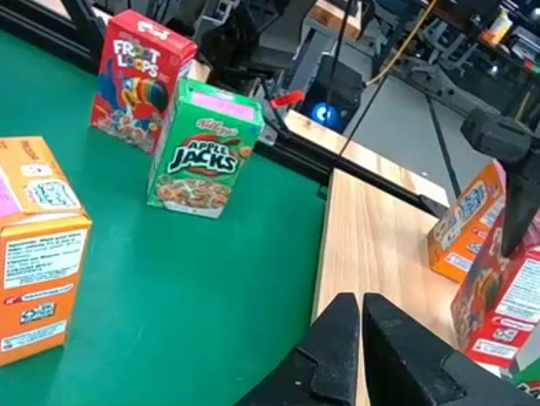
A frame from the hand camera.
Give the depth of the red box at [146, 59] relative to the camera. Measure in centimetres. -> 42.6 cm
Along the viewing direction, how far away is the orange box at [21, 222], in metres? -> 0.209 m
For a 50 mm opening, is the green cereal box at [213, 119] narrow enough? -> no
